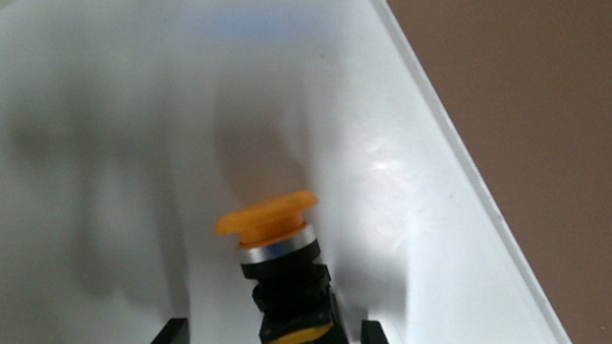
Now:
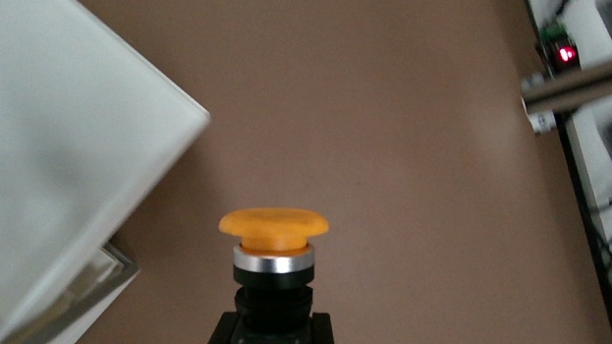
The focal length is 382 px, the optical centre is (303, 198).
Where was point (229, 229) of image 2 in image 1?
moved
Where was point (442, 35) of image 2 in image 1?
out of view
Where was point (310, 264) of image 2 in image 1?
moved
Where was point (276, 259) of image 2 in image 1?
moved
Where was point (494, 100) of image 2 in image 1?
out of view
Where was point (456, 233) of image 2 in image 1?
out of view
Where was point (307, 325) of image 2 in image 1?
on the gripper
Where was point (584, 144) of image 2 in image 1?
out of view
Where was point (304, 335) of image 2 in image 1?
on the gripper
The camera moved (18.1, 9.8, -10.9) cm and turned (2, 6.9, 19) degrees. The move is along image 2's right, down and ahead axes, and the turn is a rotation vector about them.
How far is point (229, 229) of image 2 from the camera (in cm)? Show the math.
Match in image 1: it moved, so can't triangulate
Estimated depth ~ 14.1 cm
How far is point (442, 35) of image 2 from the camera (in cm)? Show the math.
Match in image 1: out of view, so can't triangulate
Estimated depth ~ 50.9 cm
